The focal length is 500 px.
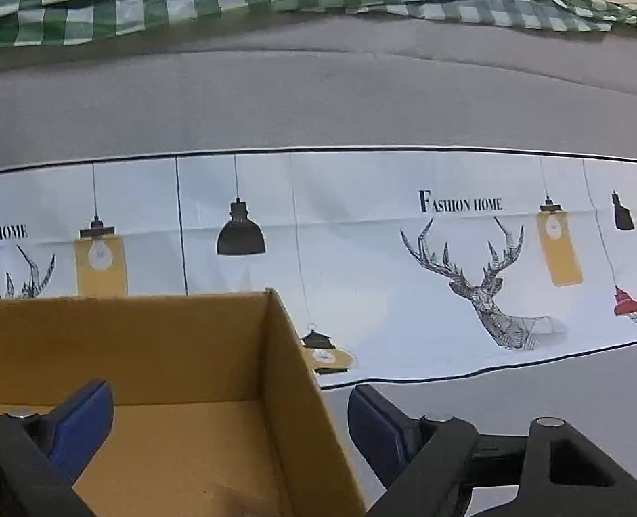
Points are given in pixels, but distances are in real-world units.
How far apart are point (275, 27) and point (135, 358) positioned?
1.413 ft

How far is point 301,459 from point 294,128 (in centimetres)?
41.9

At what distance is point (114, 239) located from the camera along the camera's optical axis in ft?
1.79

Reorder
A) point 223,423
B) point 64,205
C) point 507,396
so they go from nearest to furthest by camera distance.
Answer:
point 223,423 < point 507,396 < point 64,205

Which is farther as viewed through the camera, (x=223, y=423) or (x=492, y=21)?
(x=492, y=21)

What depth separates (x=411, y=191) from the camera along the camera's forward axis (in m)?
0.64

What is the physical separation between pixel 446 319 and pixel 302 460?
1.121 feet

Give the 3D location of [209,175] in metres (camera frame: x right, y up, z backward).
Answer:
(-0.126, 0.097, -0.576)

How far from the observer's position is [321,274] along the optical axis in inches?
23.60

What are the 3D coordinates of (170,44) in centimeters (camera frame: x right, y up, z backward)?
(-16.6, 25.6, -54.2)

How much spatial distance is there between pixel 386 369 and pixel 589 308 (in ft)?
1.11

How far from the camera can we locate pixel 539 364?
1.741 ft

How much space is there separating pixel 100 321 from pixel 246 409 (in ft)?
0.45

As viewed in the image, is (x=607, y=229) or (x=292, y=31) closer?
(x=292, y=31)

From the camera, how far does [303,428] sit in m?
0.29

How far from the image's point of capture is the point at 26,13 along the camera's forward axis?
18.40 inches

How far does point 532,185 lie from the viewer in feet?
2.26

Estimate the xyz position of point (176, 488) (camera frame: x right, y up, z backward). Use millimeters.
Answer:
(-93, -159, -312)

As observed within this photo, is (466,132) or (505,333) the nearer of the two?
(505,333)

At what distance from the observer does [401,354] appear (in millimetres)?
530

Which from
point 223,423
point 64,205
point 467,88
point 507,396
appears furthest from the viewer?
point 467,88

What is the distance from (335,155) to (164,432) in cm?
39.2

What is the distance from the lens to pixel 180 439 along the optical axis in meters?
0.35
